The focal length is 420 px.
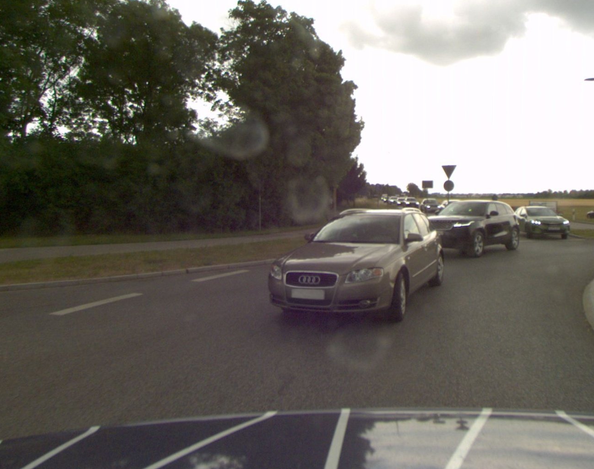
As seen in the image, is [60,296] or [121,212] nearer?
[60,296]

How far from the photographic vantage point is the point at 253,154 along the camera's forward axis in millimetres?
21982

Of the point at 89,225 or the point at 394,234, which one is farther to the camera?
the point at 89,225

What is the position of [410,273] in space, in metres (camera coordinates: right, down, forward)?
(1.64, 0.54, 5.79)

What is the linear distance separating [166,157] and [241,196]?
3.75 metres

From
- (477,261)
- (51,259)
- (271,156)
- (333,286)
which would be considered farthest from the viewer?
(271,156)

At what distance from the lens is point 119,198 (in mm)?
18973

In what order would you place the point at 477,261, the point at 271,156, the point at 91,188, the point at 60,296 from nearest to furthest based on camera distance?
the point at 60,296 < the point at 477,261 < the point at 91,188 < the point at 271,156

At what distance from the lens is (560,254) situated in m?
13.0

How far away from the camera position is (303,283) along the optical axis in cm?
488

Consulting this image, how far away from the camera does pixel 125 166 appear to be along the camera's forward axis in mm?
18620

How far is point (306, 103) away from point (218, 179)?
6.05 meters

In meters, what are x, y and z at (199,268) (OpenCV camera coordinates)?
(-2.32, 0.79, 10.77)

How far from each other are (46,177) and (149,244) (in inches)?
219

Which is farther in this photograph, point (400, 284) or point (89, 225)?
point (89, 225)

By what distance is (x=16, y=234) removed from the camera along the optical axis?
18737mm

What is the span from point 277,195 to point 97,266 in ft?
40.3

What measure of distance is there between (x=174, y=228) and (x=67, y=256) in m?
6.34

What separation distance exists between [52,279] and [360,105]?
1135 inches

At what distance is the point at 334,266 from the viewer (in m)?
5.47

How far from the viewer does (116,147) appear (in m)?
17.8

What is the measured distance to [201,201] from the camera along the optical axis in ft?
63.9

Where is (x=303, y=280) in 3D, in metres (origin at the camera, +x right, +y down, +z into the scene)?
(0.12, 0.53, 5.00)
